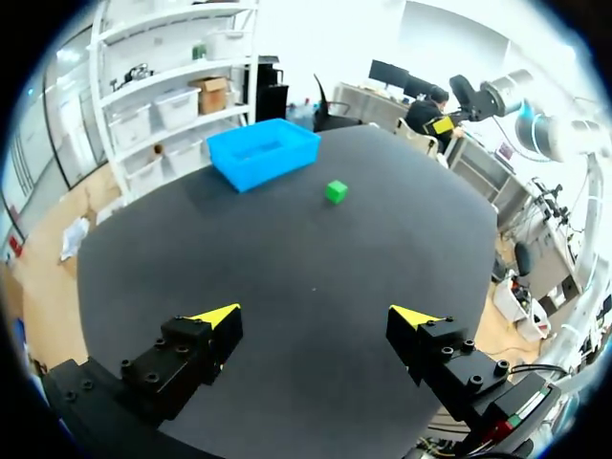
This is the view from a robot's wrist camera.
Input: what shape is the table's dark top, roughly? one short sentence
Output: it has a broad shape with rounded corners.
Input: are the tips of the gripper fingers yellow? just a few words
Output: yes, they're yellow
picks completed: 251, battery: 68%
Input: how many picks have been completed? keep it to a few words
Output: 251 picks
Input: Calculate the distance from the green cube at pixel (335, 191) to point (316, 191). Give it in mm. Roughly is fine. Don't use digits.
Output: Forty-eight millimetres
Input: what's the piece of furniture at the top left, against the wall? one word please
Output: shelf
